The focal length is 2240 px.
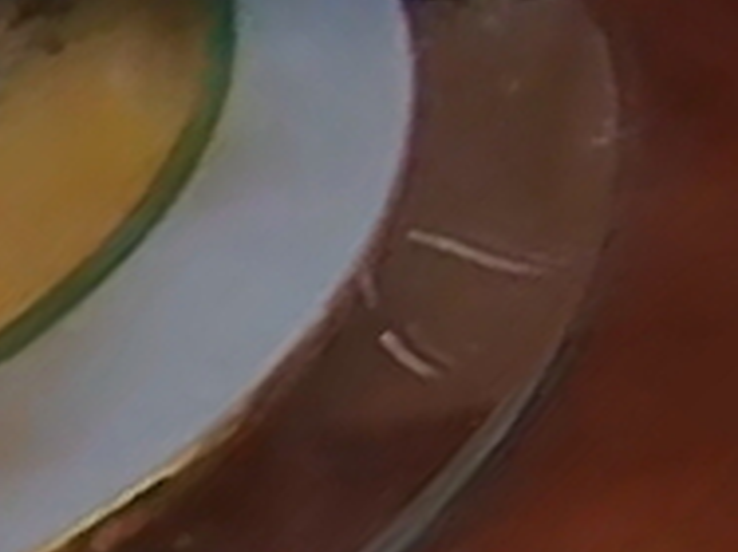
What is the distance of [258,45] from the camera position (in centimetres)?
64.3

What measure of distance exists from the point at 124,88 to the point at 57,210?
6.0cm

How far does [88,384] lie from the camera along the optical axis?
0.532 metres

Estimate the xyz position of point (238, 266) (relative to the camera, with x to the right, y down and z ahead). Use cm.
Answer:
(-3.5, -0.3, 59.7)

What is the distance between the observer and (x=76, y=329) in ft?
1.752

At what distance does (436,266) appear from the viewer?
1.795ft

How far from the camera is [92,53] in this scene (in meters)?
0.636

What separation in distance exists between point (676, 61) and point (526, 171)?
19.6cm

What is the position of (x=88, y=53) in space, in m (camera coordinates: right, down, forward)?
(-0.080, -0.063, 0.636)

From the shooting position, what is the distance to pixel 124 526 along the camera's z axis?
1.574 ft

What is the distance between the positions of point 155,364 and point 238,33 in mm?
128

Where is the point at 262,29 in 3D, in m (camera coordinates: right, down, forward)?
(-0.031, -0.071, 0.645)

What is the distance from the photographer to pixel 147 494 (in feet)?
1.584

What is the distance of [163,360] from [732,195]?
1.047 feet

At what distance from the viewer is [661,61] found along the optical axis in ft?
2.548

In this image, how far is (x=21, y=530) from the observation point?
1.651 ft

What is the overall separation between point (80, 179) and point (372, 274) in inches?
3.60
